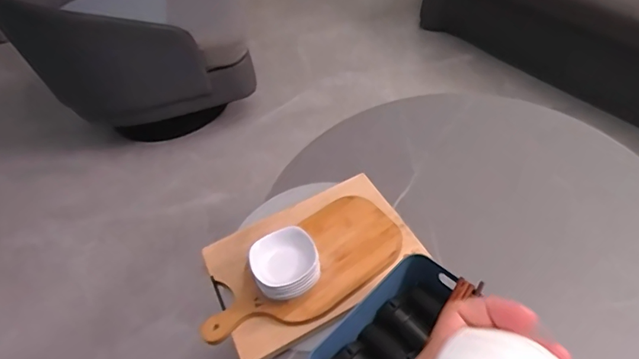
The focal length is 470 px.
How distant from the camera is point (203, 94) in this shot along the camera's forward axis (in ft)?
5.400

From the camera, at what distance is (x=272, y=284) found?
2.408 ft

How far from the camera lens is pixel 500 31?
1804mm

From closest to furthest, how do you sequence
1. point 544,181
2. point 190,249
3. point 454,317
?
point 454,317 → point 544,181 → point 190,249

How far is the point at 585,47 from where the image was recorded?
5.204 feet

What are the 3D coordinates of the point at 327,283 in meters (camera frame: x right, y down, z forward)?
(0.016, 0.164, 0.791)

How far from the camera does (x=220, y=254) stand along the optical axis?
0.880m

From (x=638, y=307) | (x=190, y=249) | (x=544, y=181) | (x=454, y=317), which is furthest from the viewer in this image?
(x=190, y=249)

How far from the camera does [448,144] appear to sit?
0.961 meters

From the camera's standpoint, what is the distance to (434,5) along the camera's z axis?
1951mm

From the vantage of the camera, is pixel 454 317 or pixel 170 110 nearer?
pixel 454 317

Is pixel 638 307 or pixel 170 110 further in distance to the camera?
pixel 170 110

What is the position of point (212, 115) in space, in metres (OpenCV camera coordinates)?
(-0.397, -0.246, 1.796)

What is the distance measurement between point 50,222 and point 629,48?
1931mm

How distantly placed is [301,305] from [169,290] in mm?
692

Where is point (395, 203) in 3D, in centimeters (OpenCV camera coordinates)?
(15.0, 4.3, 92.5)

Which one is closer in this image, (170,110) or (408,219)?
(408,219)

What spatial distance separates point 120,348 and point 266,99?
1.003 metres

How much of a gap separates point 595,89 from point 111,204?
1.705m

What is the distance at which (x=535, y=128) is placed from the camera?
2.912 feet

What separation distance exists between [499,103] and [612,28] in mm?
832

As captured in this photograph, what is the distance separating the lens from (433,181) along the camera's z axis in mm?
932

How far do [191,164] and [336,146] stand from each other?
2.520 ft
